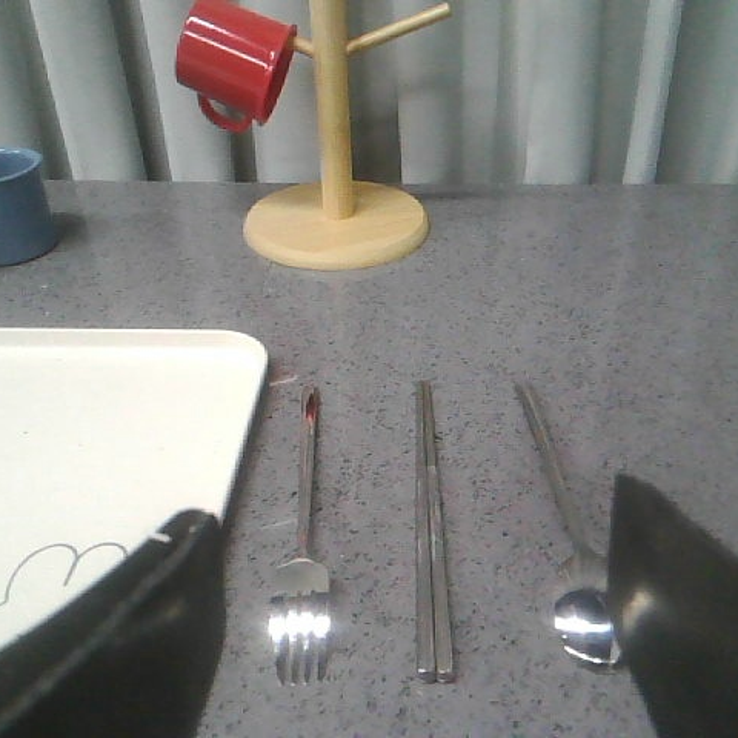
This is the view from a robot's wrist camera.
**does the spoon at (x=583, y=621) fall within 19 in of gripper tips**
Yes.

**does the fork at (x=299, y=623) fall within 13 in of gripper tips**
Yes.

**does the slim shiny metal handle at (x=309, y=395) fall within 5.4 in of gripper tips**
No.

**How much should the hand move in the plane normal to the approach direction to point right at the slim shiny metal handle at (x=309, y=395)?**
2.4 in to the left and 4.1 in down.

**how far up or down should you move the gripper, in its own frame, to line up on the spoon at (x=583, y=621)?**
5.6 in down.

